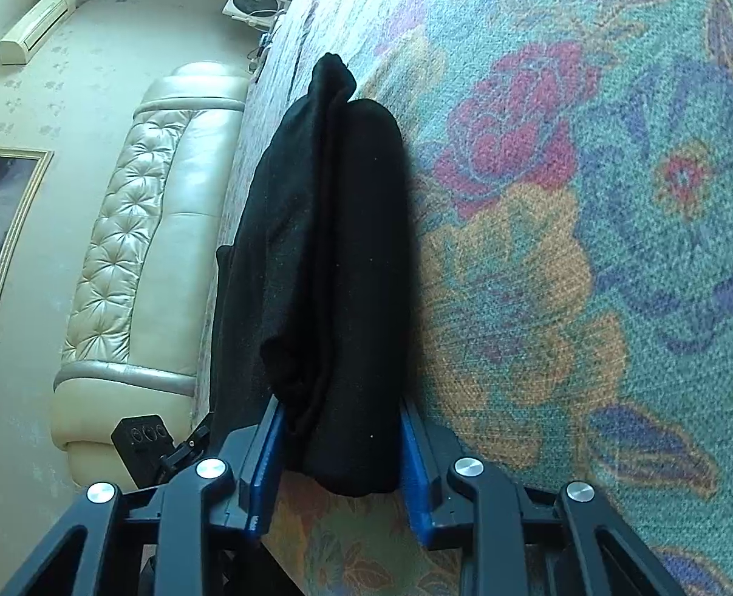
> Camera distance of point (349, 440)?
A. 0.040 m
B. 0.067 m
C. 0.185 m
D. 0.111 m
D
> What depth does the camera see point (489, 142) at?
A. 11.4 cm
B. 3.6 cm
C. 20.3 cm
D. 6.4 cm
A
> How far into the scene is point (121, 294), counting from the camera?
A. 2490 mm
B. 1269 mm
B
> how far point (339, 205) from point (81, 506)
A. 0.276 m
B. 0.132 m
B
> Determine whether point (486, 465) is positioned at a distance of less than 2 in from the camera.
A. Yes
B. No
B
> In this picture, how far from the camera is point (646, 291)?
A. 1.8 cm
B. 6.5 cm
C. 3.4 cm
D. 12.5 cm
B
